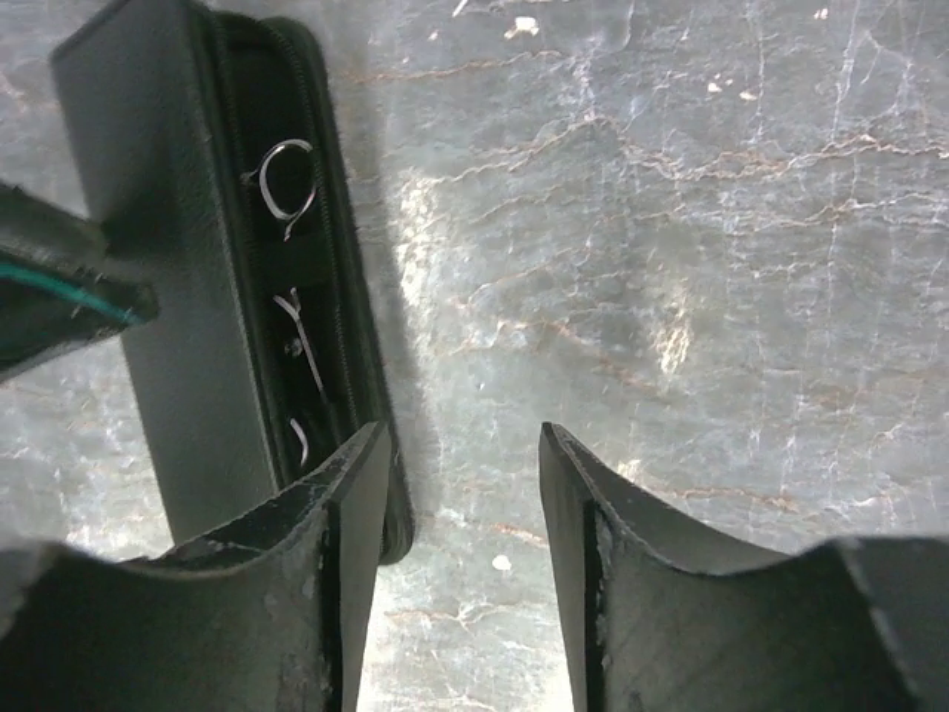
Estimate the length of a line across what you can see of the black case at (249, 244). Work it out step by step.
Actual size ≈ 8.2 cm
Endpoints: (130, 275), (352, 218)
Size in the image = sqrt((352 - 130)^2 + (275 - 218)^2) = 229 px
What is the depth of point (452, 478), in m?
0.239
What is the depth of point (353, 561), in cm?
10.3
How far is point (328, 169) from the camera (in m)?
0.209
